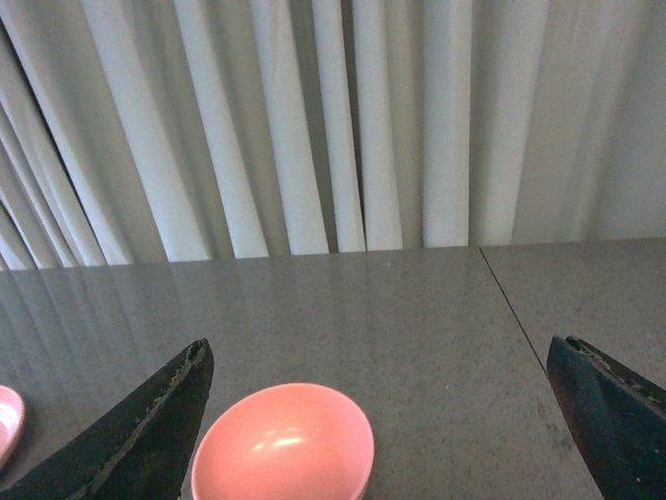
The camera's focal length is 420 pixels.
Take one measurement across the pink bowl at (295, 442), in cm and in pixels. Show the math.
True size ≈ 13.4 cm
Edges: (202, 441), (373, 441)
Size in pixels = 373 - 202 = 171 px
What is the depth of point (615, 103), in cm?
60.6
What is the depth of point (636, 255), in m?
0.62
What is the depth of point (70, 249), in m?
0.76
